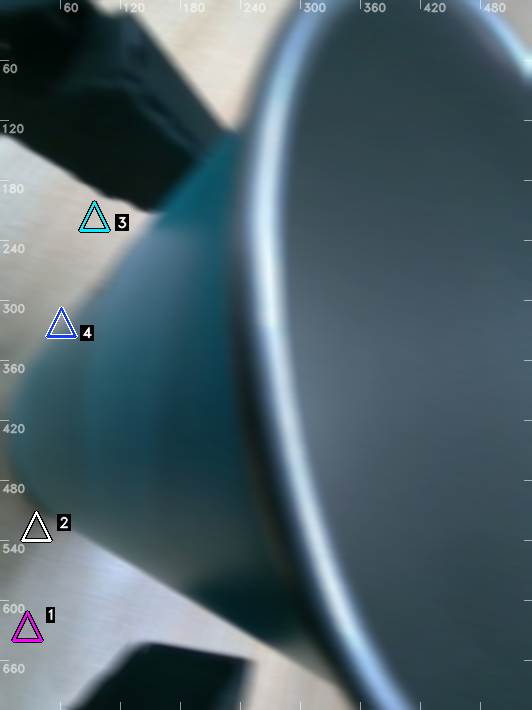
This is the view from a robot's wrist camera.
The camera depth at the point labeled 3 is 5.9 in.
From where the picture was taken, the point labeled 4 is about 5.4 in away.
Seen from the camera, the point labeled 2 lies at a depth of 4.9 in.
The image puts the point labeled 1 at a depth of 4.6 in.
